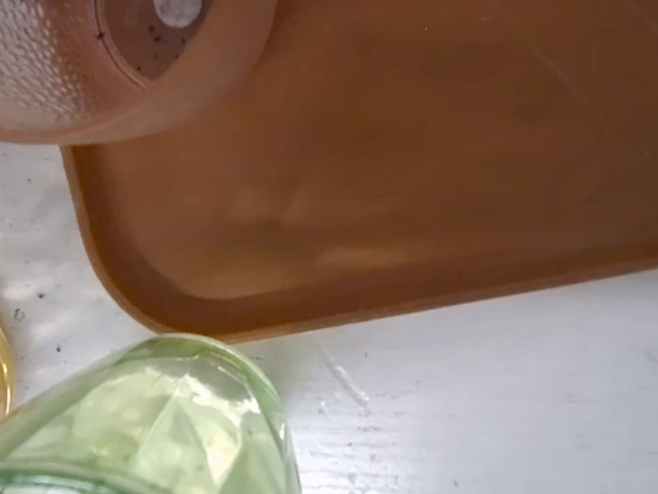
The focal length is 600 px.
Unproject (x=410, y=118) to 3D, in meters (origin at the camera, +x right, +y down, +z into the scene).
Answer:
(0.022, -0.032, 0.168)

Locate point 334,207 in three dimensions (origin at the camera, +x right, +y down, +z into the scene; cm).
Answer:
(0.1, -1.0, 17.2)

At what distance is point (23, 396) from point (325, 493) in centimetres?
9.9

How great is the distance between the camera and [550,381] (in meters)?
0.178

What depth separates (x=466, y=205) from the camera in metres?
0.170

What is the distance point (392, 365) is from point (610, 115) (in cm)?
8.7

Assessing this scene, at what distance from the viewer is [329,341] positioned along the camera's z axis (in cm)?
18.0

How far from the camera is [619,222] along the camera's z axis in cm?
16.9

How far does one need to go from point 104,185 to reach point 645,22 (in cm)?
15.1

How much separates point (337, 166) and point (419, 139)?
2.4 cm

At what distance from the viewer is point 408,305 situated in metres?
0.166

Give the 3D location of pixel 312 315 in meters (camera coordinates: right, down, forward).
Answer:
(-0.005, 0.019, 0.173)

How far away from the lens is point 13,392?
0.182 metres

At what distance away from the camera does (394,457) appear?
0.182 m

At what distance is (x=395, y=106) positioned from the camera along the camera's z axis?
0.168m

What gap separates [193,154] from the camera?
0.172 meters

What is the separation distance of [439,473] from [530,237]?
72 mm

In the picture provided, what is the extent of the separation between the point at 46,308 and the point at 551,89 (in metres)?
0.157
